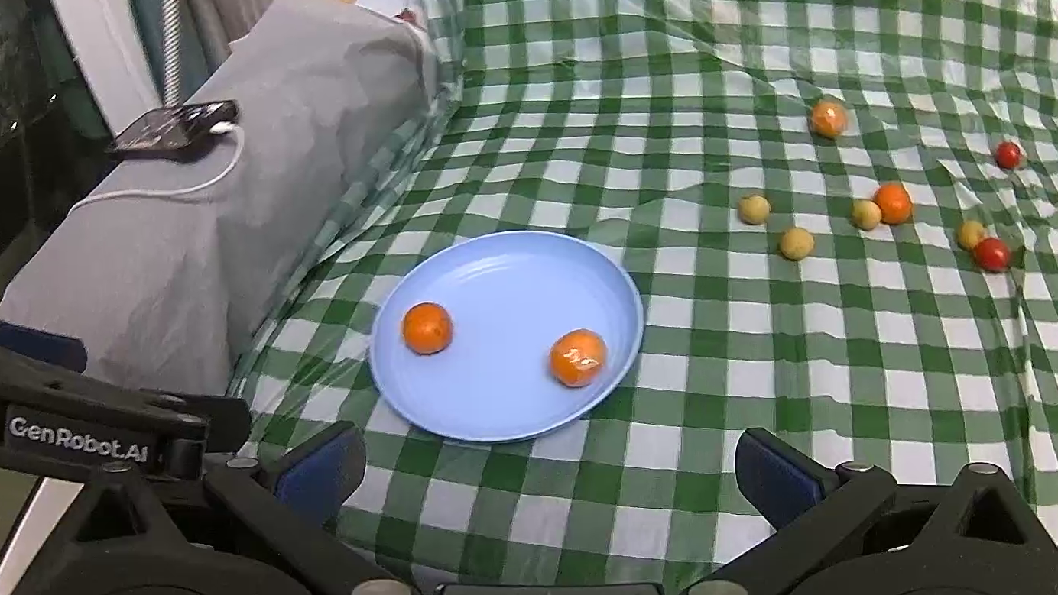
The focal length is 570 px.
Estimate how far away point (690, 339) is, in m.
0.406
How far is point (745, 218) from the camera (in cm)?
48.4
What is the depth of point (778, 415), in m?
0.348
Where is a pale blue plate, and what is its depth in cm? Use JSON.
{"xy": [511, 273], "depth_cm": 46.8}
